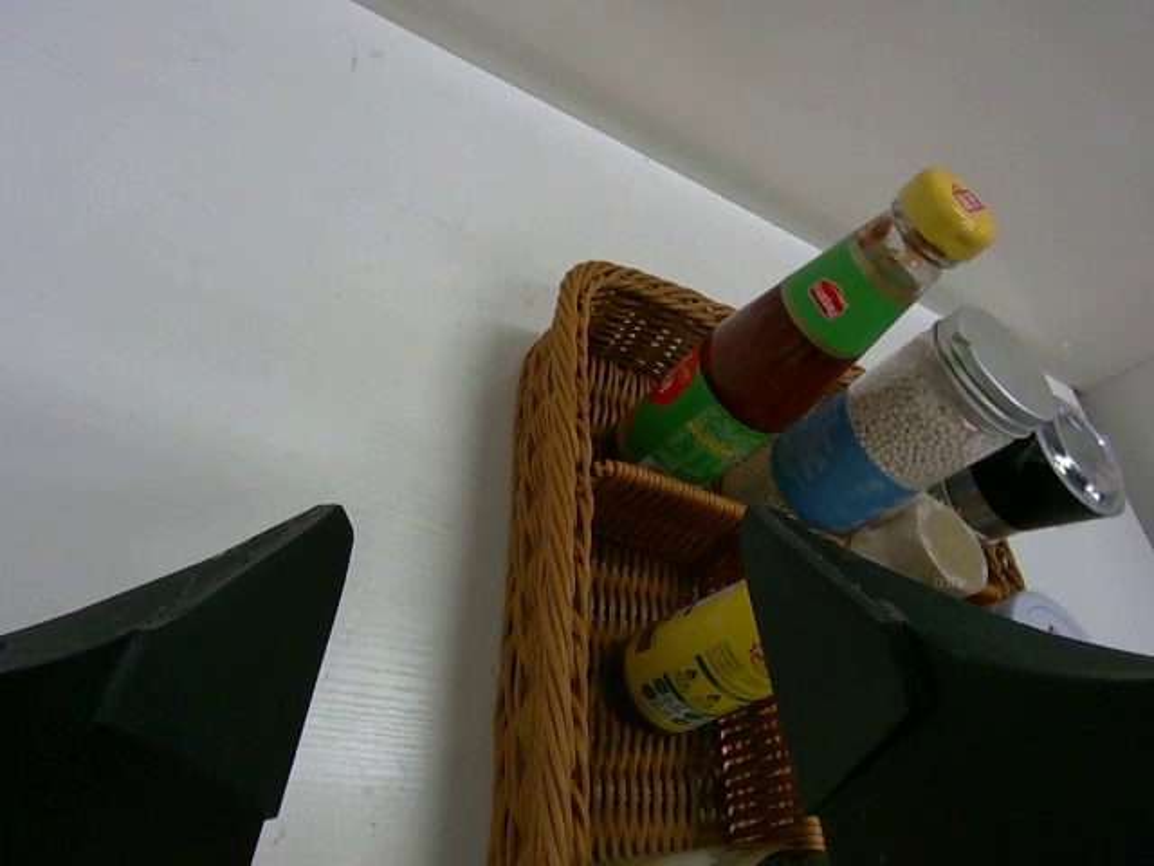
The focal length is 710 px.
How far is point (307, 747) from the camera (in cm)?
23.3
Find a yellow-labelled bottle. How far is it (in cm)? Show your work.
Pixel: (695, 668)
Endpoints: (676, 614), (719, 716)
Apparent span = √((719 - 676)² + (716 - 614)²) = 111 px
Real span ≈ 3.9 cm
Distance from the camera = focal length · real span / apparent span = 710 · 3.9 / 111 = 24.9 cm
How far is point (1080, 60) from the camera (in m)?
0.509
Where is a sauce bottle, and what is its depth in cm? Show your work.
Pixel: (783, 350)
Endpoints: (768, 292), (842, 373)
Apparent span = √((842 - 768)² + (373 - 292)²) = 110 px
Real span ≈ 4.2 cm
Distance from the camera = focal length · real span / apparent span = 710 · 4.2 / 110 = 27.1 cm
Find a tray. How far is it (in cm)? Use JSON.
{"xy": [615, 545], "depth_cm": 33.4}
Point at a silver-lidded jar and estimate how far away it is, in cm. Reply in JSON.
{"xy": [1055, 477], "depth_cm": 30.9}
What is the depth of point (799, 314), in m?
0.259
